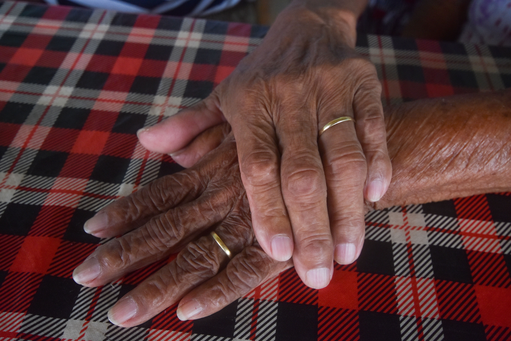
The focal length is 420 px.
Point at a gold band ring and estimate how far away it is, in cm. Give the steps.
Pixel: (335, 123)
Endpoints: (319, 131), (352, 117)
Size in pixels = sqrt((352 - 319)^2 + (131 - 117)^2) = 36 px
Physical size: about 1.9 cm
Distance = focal length * physical size / size in pixels = 420 * 1.9 / 36 = 22.2 cm
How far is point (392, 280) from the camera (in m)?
0.220
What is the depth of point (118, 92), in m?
0.301
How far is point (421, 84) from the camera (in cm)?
31.6
